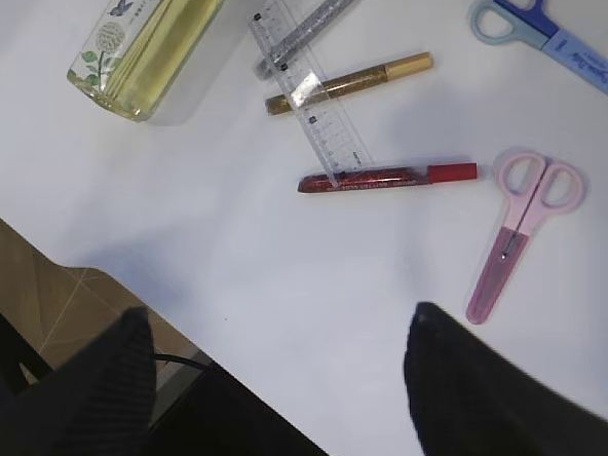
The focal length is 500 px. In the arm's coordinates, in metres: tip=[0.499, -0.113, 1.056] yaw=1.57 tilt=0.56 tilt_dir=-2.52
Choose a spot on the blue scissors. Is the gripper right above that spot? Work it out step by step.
Blue scissors: at (533, 27)
Going straight down, the gripper lands at: (394, 254)
Gap right in the image ~ 0.096 m
Gap up in the image ~ 0.160 m
Image right, in the arm's axes = (cos(yaw), sin(yaw)) = (cos(1.57), sin(1.57)) = (0.001, 1.000)
Image up, in the arm's axes = (-sin(yaw), cos(yaw)) = (-1.000, 0.001)
Move = gap right * image right + gap up * image up = 0.096 * (0.001, 1.000) + 0.160 * (-1.000, 0.001) = (-0.160, 0.096) m
Goal = tip + move = (0.499, -0.113) + (-0.160, 0.096) = (0.339, -0.017) m
Length of the move = sqrt((-0.160)**2 + 0.096**2) = 0.187 m
Lined up (within 0.02 m)? 0.187 >= 0.02, so no
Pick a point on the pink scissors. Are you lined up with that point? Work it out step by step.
Pink scissors: at (529, 209)
Going straight down, the gripper lands at: (394, 254)
Gap right in the image ~ 0.091 m
Gap up in the image ~ 0.033 m
Image right, in the arm's axes = (cos(yaw), sin(yaw)) = (cos(1.57), sin(1.57)) = (0.001, 1.000)
Image up, in the arm's axes = (-sin(yaw), cos(yaw)) = (-1.000, 0.001)
Move = gap right * image right + gap up * image up = 0.091 * (0.001, 1.000) + 0.033 * (-1.000, 0.001) = (-0.033, 0.091) m
Goal = tip + move = (0.499, -0.113) + (-0.033, 0.091) = (0.466, -0.022) m
Length of the move = sqrt((-0.033)**2 + 0.091**2) = 0.097 m
Lined up (within 0.02 m)? 0.097 >= 0.02, so no
